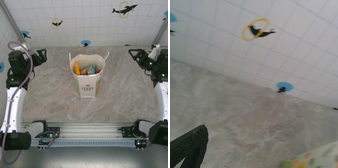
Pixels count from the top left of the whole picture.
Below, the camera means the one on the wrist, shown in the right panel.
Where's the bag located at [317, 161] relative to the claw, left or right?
right

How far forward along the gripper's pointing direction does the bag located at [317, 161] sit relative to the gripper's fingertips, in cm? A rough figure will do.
10

